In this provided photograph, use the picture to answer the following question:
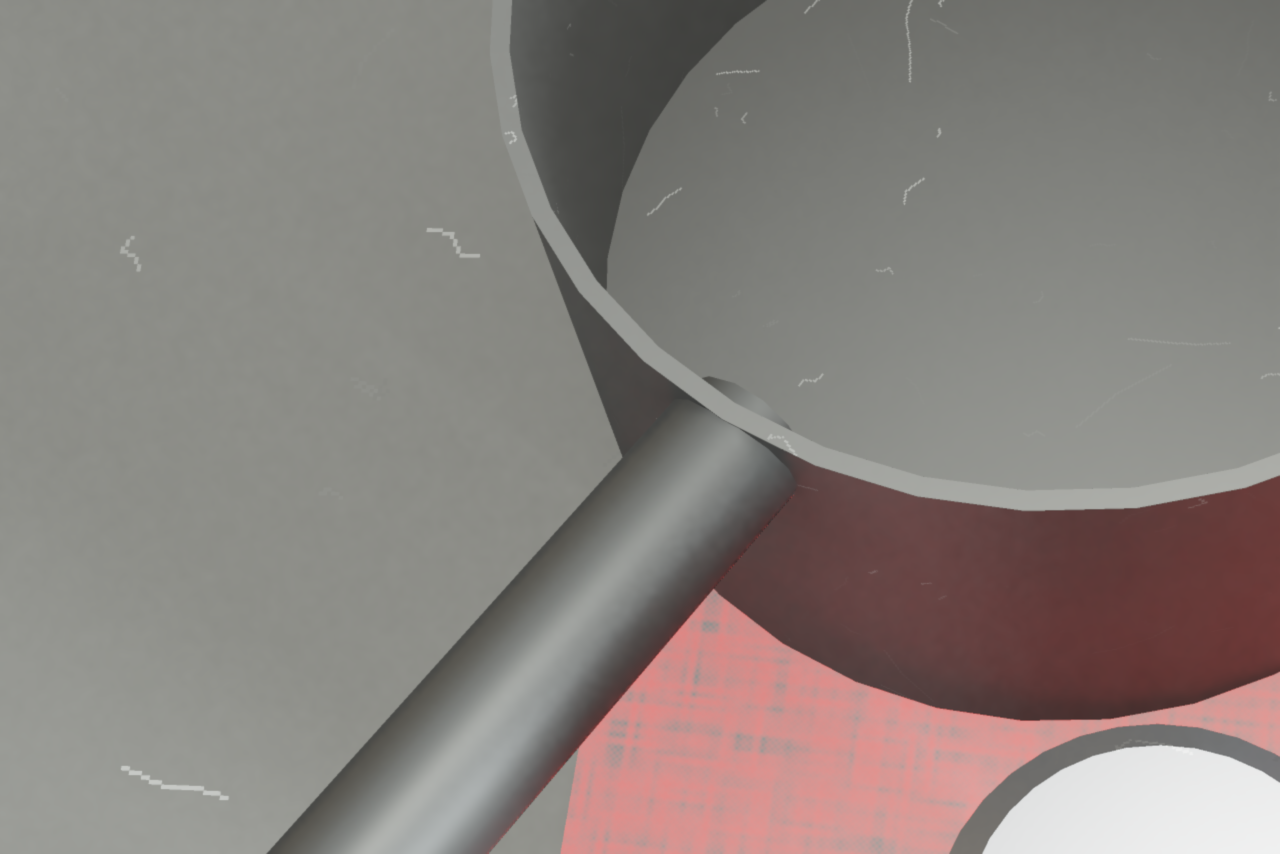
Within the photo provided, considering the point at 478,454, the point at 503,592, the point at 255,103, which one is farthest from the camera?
the point at 255,103

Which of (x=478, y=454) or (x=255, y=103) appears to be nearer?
(x=478, y=454)

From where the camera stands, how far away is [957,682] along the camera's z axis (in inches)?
17.39

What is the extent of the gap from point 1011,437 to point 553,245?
0.371 ft

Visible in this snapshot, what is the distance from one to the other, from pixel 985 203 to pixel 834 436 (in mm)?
53

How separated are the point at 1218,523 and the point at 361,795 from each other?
124 millimetres

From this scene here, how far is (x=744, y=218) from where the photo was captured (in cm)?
49.7

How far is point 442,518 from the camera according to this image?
483 millimetres

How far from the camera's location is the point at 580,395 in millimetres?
490

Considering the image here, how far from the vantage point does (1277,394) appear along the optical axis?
469mm

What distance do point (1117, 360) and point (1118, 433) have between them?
0.046 ft

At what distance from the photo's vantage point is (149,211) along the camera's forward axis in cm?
51.8

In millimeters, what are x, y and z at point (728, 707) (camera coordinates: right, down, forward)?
(15, 48, 461)

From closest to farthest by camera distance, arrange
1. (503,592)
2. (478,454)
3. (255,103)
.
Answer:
(503,592), (478,454), (255,103)

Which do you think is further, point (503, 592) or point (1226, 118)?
point (1226, 118)

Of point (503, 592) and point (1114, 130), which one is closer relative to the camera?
point (503, 592)

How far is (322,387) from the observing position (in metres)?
0.497

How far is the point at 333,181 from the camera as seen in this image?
51.6cm

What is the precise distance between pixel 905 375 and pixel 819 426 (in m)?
0.018

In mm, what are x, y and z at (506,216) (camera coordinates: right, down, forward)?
(-25, -39, 508)

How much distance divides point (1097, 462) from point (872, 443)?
3.9 centimetres

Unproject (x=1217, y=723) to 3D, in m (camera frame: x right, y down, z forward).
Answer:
(0.096, 0.049, 0.450)

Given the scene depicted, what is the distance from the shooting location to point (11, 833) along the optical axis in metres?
0.468
